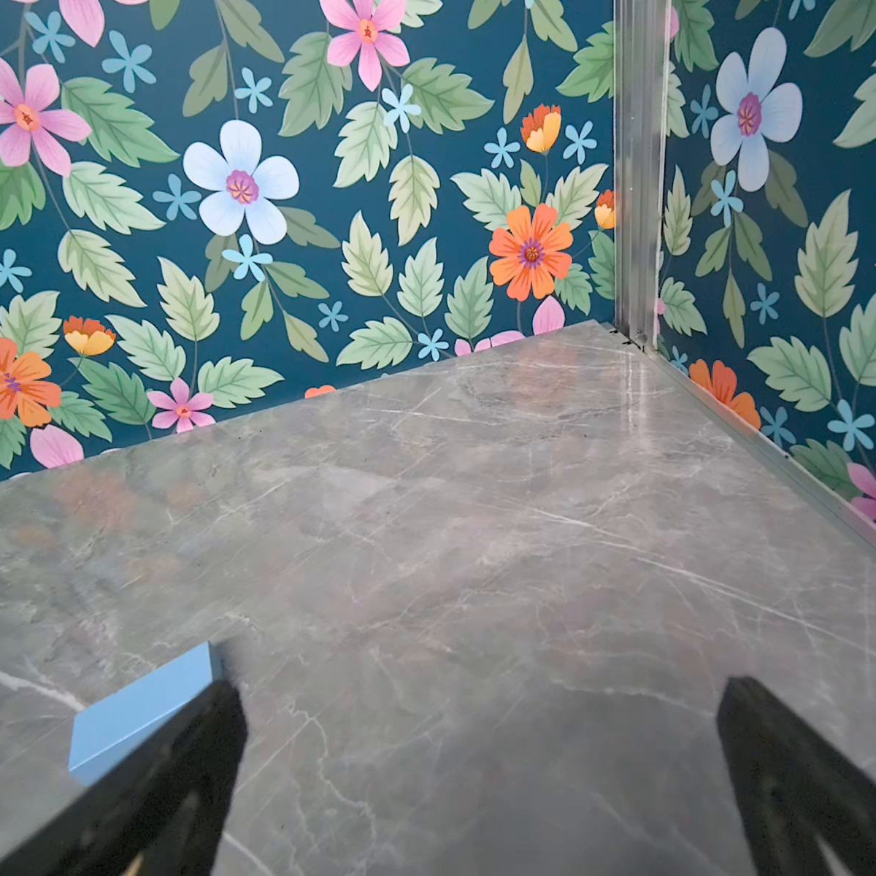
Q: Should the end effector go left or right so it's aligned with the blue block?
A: In the photo, the blue block is found to the left of the gripper.
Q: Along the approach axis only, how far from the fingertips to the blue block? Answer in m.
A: The blue block lies ahead of the gripper tips, along the gripper axis, by 0.086 meters.
